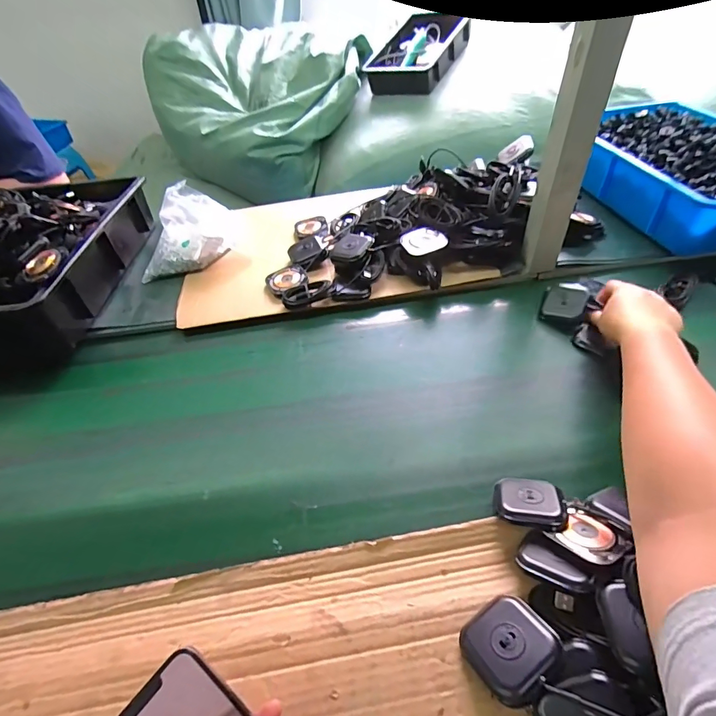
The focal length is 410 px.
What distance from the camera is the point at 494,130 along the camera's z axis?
1379mm

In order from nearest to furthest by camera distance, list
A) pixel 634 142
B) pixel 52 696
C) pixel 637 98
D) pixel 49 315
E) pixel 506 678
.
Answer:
pixel 506 678
pixel 52 696
pixel 49 315
pixel 634 142
pixel 637 98

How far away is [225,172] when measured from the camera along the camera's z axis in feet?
4.89

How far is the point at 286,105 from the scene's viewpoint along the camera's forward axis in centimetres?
139.1

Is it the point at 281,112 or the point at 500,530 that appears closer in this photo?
the point at 500,530

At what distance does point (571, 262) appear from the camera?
2.033 feet

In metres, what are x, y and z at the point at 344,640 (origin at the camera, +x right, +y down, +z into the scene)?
(-0.010, 0.220, 0.318)

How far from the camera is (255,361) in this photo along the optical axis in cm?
56.2

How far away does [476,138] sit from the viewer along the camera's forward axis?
139.2 cm

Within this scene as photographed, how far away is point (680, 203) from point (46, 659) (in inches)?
34.74

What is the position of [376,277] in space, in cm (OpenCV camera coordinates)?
(2.8, -11.9, 60.5)

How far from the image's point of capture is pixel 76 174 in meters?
1.95

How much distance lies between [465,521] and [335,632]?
145 millimetres

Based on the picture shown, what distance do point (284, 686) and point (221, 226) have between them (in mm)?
676

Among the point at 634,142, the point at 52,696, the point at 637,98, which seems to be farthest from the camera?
the point at 637,98

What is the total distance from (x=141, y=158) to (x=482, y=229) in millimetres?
1860

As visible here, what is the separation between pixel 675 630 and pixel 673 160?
0.79 m

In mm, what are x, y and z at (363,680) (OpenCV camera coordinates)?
(4, 237, 301)

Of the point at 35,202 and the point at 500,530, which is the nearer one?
the point at 500,530

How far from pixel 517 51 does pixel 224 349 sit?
1.62m

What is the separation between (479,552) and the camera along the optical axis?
1.187ft

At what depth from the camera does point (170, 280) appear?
68.2 cm
